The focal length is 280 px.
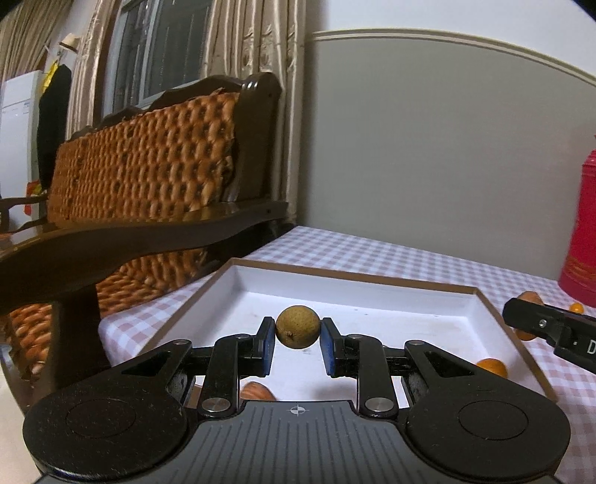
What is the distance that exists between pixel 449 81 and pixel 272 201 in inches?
20.11

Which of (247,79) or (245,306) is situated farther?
(247,79)

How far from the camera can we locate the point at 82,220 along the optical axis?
0.868 meters

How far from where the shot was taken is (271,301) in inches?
13.22

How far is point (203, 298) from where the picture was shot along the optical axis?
10.55 inches

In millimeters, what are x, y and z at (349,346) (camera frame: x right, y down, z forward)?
(20, 35, 104)

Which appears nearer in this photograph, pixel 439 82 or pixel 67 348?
pixel 67 348

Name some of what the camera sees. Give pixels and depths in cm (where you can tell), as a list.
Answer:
- reddish-brown fruit (255, 392)
- small round tan-green fruit (297, 327): 13.9 cm
- orange fruit (494, 367)
- shallow white tray (238, 298): 33.6 cm

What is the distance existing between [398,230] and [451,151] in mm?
231

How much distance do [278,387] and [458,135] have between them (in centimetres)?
61.1

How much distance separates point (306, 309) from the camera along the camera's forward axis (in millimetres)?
148

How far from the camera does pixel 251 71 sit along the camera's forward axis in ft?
1.991

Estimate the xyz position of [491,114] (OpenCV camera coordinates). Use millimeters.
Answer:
(436, -319, 454)

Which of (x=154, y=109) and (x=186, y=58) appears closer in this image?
(x=154, y=109)

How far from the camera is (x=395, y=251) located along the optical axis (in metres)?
0.565

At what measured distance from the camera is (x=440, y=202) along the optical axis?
57.1 cm

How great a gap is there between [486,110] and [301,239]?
52.9 cm

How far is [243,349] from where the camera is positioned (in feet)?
0.331
